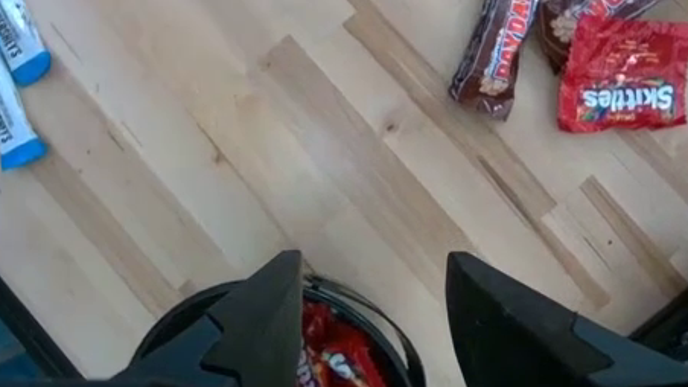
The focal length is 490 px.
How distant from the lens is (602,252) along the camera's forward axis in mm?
322

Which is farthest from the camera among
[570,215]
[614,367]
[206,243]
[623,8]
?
[206,243]

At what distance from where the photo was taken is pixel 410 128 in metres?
0.330

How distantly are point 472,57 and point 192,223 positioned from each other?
0.216 metres

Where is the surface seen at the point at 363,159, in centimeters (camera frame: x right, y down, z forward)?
(1.3, -2.3, 33.4)

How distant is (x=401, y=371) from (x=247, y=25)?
0.802ft

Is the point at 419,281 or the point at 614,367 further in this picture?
the point at 419,281

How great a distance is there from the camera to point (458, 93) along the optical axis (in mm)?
312

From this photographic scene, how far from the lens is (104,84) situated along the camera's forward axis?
34.7cm

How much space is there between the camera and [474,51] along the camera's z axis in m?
0.307

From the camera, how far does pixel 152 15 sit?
343mm

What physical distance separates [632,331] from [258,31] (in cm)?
31.8

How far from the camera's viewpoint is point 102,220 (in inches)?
13.80

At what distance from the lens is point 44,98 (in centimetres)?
35.1

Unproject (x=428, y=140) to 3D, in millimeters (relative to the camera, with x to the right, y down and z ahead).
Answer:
(56, -35, 329)

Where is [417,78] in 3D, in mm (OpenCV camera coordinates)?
(49, -76, 329)

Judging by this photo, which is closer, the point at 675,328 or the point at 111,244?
the point at 675,328

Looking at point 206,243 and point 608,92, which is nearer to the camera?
point 608,92

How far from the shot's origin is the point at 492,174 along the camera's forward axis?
327 mm

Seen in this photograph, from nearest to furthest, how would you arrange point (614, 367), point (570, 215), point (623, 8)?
point (614, 367) < point (623, 8) < point (570, 215)

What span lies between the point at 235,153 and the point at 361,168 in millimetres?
87

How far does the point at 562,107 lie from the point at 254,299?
285mm

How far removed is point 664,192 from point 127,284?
367 mm
